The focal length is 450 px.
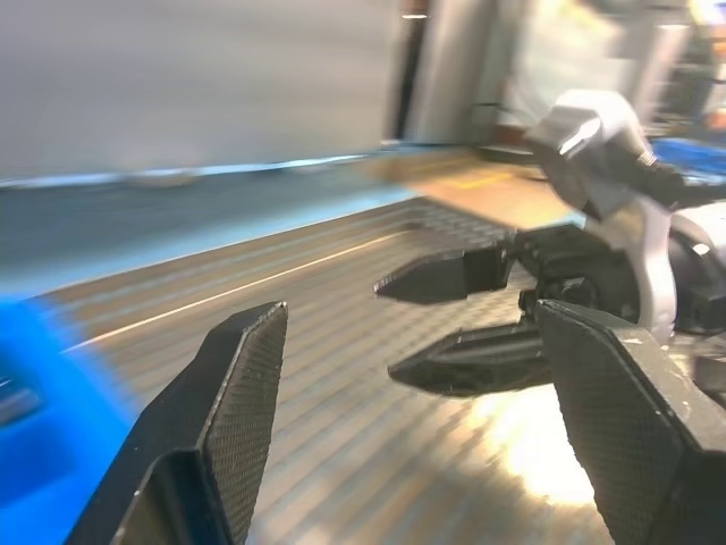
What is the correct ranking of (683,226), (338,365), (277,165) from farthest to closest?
(277,165) → (338,365) → (683,226)

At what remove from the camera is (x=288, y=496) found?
197 millimetres

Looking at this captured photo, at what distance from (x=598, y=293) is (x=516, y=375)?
0.158 feet

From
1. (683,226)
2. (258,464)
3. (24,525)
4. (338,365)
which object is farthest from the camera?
(338,365)

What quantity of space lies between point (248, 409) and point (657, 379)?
6.7 centimetres

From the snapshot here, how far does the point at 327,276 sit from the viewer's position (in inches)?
16.01

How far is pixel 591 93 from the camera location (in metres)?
0.171

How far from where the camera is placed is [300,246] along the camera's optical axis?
0.411m

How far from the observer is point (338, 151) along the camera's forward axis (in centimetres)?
77.7

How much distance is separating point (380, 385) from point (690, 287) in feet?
0.550

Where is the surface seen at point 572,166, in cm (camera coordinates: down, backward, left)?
(-4.1, -16.6, -7.8)

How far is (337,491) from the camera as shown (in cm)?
20.3

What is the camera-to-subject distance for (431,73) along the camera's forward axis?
3.029 feet

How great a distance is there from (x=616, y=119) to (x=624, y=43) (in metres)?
0.992

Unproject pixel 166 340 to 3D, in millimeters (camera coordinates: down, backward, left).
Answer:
(42, -294, 131)

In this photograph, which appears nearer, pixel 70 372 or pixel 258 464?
pixel 258 464

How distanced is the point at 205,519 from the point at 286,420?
18.3 centimetres

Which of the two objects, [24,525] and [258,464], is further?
[24,525]

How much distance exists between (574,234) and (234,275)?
25.8 centimetres

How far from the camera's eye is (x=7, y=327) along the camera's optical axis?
0.202 m

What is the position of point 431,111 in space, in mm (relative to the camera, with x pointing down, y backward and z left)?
(-360, -970, -147)

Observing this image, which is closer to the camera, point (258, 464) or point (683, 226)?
point (258, 464)

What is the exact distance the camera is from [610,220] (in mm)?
176
